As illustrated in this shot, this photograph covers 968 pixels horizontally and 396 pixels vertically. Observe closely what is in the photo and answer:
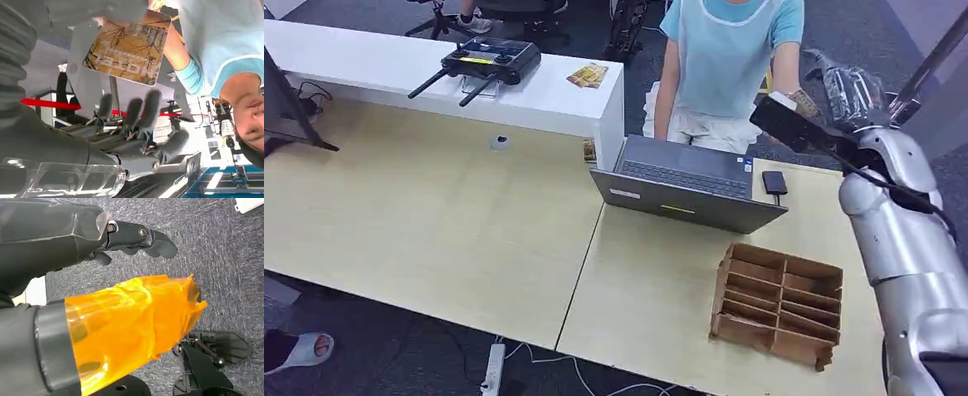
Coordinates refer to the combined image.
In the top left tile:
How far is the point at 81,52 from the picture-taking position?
4.958 ft

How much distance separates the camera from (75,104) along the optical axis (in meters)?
1.46

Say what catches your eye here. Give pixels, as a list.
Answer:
- tan printed card (126,51)

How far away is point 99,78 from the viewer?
159.1 centimetres

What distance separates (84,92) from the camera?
144.7 cm

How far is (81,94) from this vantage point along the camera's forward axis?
1448 millimetres

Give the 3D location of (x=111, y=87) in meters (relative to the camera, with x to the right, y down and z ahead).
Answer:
(-0.227, -0.131, 2.009)

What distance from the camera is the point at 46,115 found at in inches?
134.58

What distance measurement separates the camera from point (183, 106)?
3267mm

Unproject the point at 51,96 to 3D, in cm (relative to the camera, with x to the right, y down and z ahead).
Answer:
(-149.5, -5.0, 343.7)

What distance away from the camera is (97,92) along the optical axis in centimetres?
152.4
